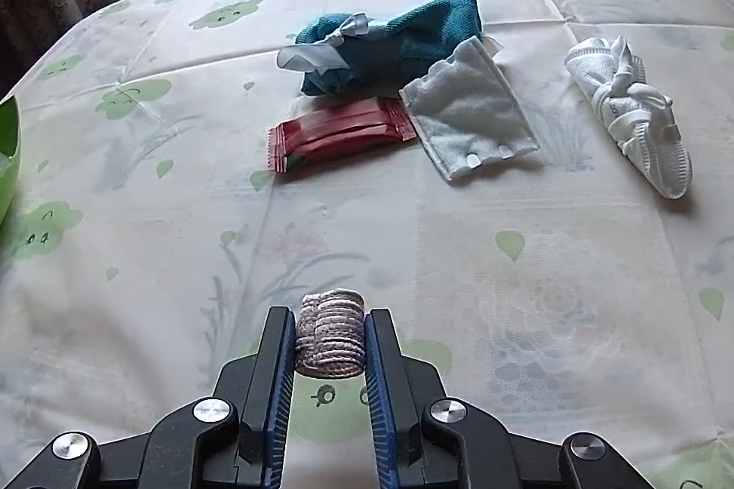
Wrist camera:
If I add a logo on one half, which half makes it overlap the white sock at (626, 112), right or left?
right
Suppose the red packet at (340, 135) is moved to where the white sock at (626, 112) now sits. Which way does it go in the image, right or left?
right
